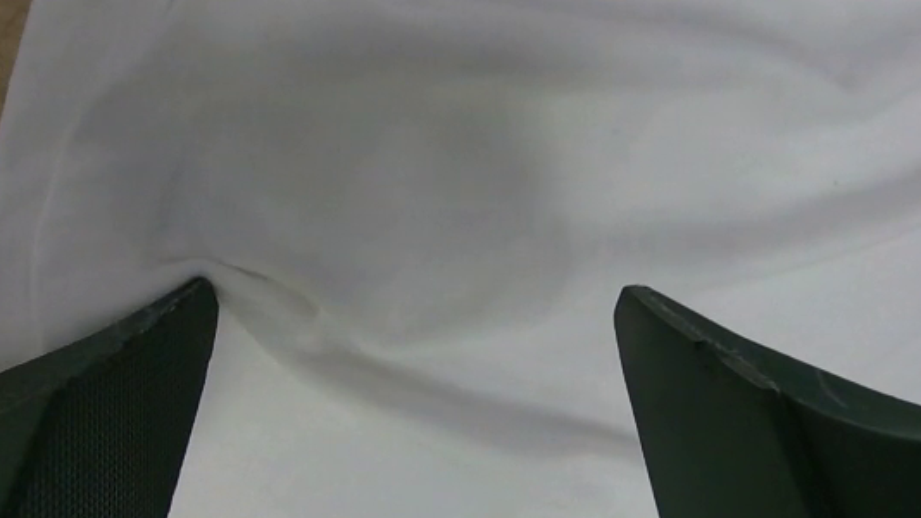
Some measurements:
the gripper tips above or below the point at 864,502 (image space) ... above
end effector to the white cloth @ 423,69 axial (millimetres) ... 37
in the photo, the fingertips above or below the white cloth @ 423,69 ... below
